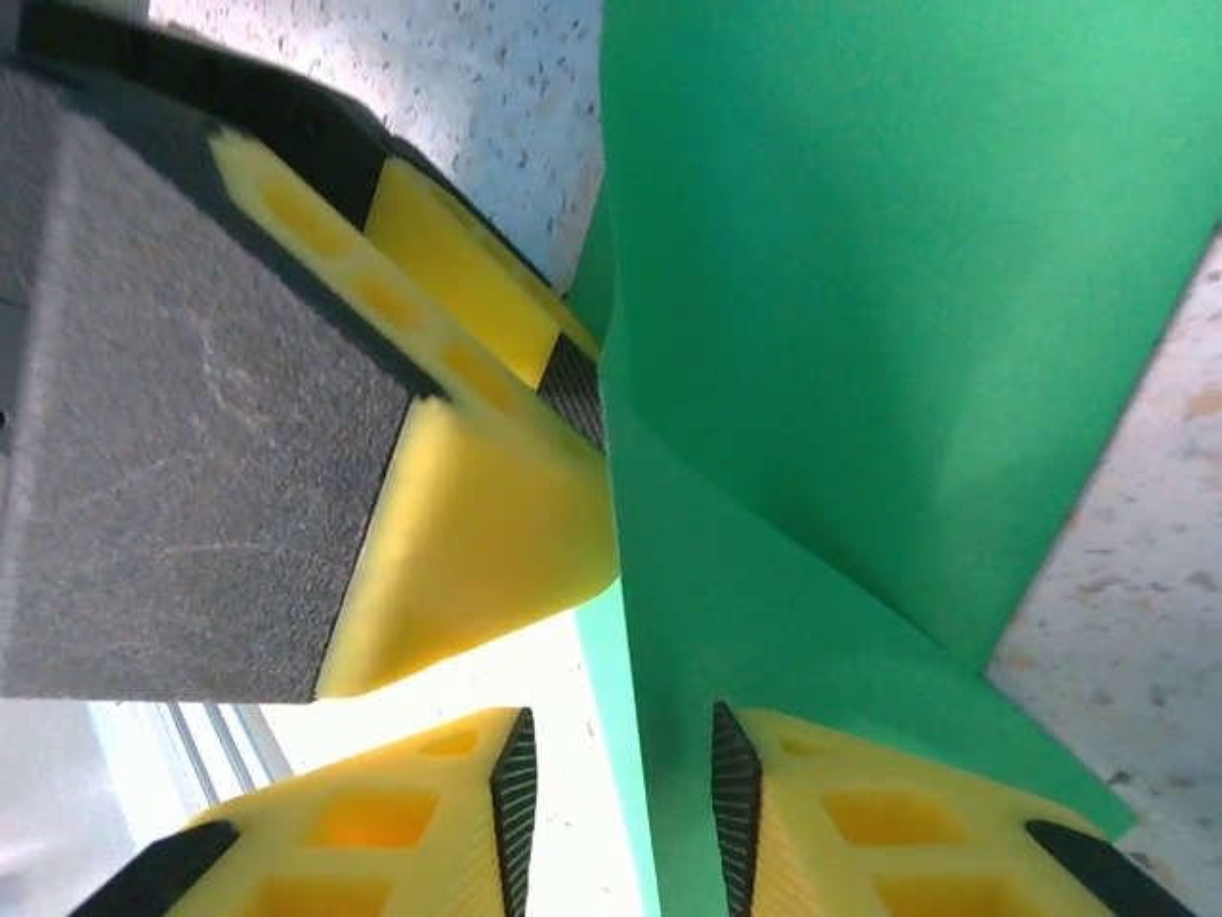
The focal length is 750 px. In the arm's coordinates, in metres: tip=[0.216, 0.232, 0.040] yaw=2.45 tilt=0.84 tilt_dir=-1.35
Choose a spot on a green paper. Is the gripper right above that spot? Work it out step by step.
Green paper: pixel (913, 228)
Where the gripper would land: (658, 729)
Offset right in the image: about 0.024 m
Offset up in the image: about 0.067 m
Image right, in the arm's axes = (cos(yaw), sin(yaw)) = (cos(2.45), sin(2.45)) = (-0.770, 0.638)
Image up, in the arm's axes = (-sin(yaw), cos(yaw)) = (-0.638, -0.770)
Move = offset right * image right + offset up * image up = 0.024 * (-0.770, 0.638) + 0.067 * (-0.638, -0.770) = (-0.061, -0.036) m
Goal = tip + move = (0.216, 0.232) + (-0.061, -0.036) = (0.155, 0.196) m
Length of the move = sqrt((-0.061)^2 + (-0.036)^2) = 0.071 m
Lined up (within 0.02 m)? 0.071 >= 0.02, so no
